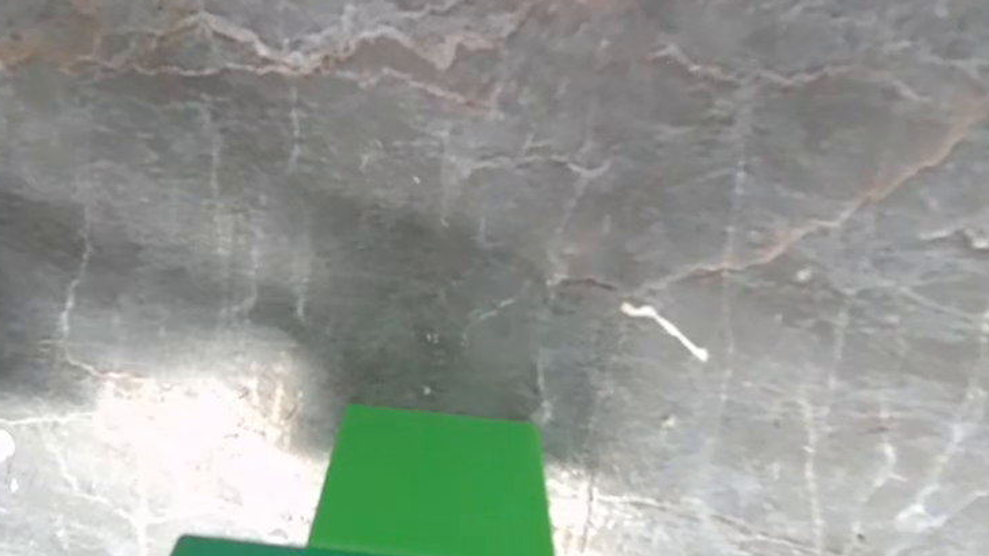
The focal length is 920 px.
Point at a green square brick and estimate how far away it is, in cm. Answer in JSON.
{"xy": [432, 485], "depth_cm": 12.9}
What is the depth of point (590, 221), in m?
0.138
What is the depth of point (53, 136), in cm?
14.1
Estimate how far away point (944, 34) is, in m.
0.126
